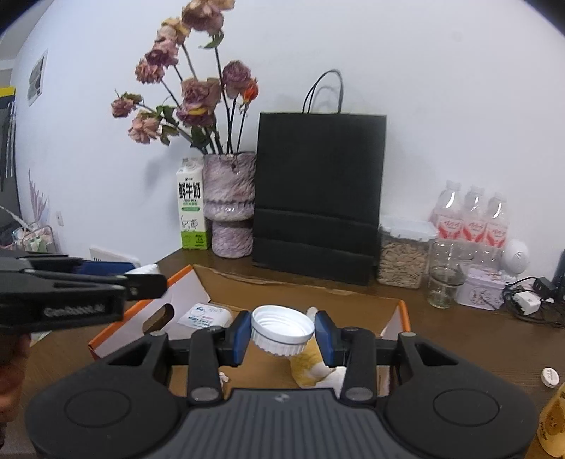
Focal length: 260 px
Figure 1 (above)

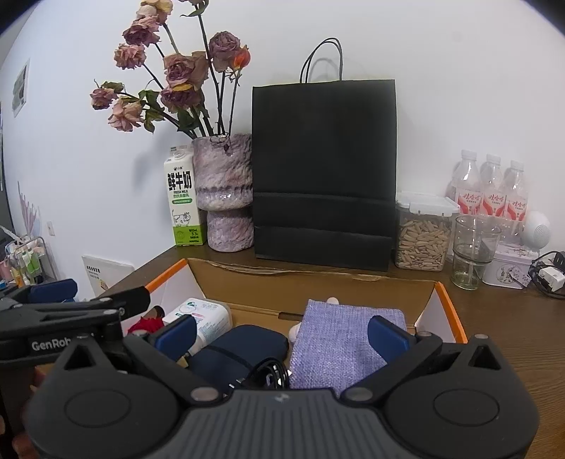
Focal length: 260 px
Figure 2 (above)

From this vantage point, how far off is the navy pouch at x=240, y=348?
0.234m
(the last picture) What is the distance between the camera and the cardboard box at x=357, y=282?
0.291m
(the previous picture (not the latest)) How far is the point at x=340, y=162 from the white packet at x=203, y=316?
0.344m
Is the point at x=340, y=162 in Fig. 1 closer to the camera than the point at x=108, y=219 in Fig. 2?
yes
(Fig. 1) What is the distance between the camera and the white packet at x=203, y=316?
0.333m
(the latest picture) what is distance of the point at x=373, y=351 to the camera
0.189m
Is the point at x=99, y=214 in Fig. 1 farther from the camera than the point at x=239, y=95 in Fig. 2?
yes
